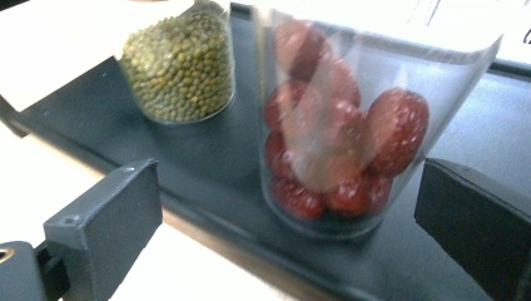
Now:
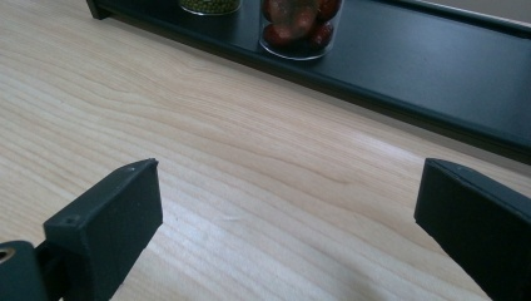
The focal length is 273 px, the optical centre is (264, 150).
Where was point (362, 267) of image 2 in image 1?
out of view
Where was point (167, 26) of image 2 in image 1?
[108, 170]
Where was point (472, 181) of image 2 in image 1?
on the gripper
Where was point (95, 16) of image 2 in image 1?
[15, 134]
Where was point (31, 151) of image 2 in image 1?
out of view
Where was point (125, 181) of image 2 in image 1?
on the gripper
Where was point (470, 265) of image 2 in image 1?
on the gripper
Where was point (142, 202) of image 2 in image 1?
on the gripper
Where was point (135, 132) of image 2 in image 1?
out of view
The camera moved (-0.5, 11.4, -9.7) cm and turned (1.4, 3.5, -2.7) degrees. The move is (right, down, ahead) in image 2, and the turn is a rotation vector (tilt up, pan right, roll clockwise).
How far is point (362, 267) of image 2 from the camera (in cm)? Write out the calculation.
In image 1: out of view, so can't triangulate
Depth ≈ 11.8 cm
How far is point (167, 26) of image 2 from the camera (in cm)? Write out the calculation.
In image 1: (108, 170)
Lens distortion: small
Corrected for the turn = (108, 170) rotated by (-1.4, -3.5, 2.7) degrees = (84, 170)
Parallax in y = 170 - 26 = 144 px
Pixels from centre = 170 - 150 = 20 px
Depth = (focal length * move down - pixels from centre * move ahead) / parallax = (273 * 11.4 - 20 * (-9.7)) / 144 = (3112.2 - (-194)) / 144 = 3306.2 / 144 = 23.0 cm
